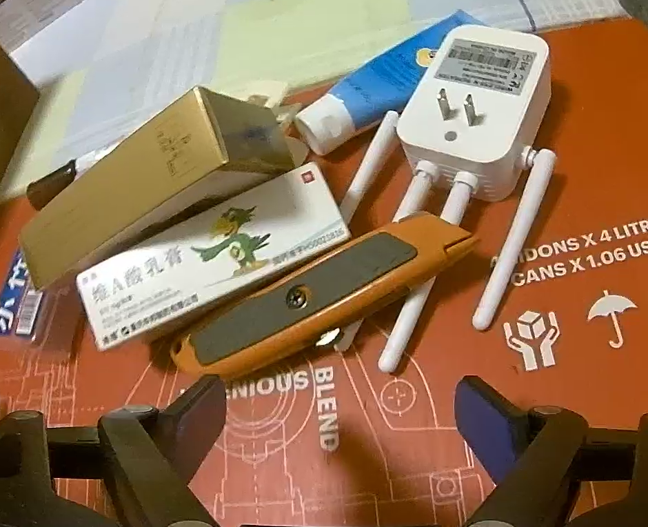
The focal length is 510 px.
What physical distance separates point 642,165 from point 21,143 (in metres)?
0.488

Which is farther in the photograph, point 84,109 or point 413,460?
point 84,109

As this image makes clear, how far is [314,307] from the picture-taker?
0.694ft

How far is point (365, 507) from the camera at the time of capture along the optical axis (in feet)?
0.629

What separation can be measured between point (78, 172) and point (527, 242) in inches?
11.61

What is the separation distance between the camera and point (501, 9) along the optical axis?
0.298 metres

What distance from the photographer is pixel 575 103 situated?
0.815 ft

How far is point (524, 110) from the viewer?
0.215 m

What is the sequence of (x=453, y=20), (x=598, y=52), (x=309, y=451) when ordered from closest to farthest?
(x=309, y=451)
(x=598, y=52)
(x=453, y=20)

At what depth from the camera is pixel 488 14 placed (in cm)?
29.9

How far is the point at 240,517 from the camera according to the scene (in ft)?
0.672

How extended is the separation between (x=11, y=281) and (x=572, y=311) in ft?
1.028

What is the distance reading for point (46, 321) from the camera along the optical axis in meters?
0.264

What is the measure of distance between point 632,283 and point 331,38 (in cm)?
25.1

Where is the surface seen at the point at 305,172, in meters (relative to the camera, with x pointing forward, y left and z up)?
(0.227, 0.009, 0.041)

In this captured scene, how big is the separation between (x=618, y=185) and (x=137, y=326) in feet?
0.773

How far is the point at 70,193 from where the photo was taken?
8.89 inches

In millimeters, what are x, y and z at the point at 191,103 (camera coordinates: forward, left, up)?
(192, 52, 62)

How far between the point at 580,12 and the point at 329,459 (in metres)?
0.304

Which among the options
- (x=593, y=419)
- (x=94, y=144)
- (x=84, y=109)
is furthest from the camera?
(x=84, y=109)

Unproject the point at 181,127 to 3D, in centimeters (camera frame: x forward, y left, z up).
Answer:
(19.4, 5.7, 5.3)

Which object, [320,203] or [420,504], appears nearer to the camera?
[420,504]

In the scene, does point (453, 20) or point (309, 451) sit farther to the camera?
point (453, 20)
